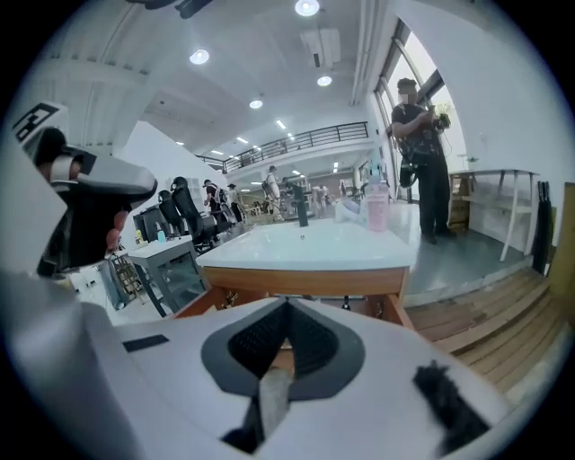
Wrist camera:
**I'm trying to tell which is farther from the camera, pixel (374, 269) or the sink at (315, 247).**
the sink at (315, 247)

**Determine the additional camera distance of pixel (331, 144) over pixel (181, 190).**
379 centimetres

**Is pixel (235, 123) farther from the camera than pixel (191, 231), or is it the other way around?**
pixel (235, 123)

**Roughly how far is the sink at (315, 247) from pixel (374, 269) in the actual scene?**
15 centimetres

